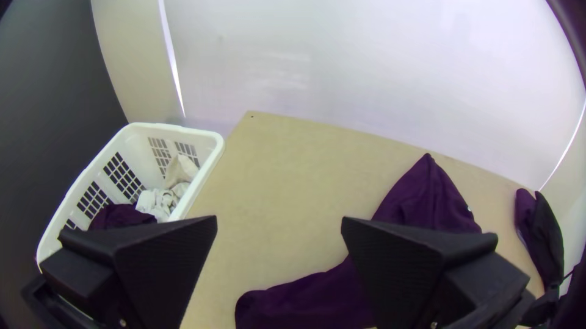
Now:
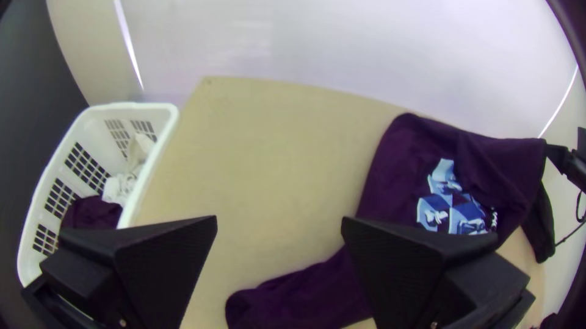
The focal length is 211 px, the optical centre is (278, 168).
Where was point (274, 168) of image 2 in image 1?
[307, 199]
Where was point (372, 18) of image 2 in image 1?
[399, 64]
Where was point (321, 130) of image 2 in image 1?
[350, 168]
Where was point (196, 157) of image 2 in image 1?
[239, 183]
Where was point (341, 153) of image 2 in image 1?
[366, 189]
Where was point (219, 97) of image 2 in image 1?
[260, 131]
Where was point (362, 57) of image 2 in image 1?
[390, 101]
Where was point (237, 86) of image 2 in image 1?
[277, 123]
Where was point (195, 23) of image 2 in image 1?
[239, 59]
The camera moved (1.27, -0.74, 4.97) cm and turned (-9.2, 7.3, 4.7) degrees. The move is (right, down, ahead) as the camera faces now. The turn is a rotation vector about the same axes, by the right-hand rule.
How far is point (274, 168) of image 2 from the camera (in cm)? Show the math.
Same point in image 1: (307, 199)
Lens distortion: small
Without the rotation = (307, 199) rotated by (9.2, -7.3, -4.7) degrees = (281, 163)
Disparity in x = 281 - 274 = 7 px, too small to triangulate
Depth by eye: about 33.5 cm
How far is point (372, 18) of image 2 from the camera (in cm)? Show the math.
Same point in image 1: (399, 64)
Lens distortion: too large to triangulate
Depth by eye: about 38.1 cm
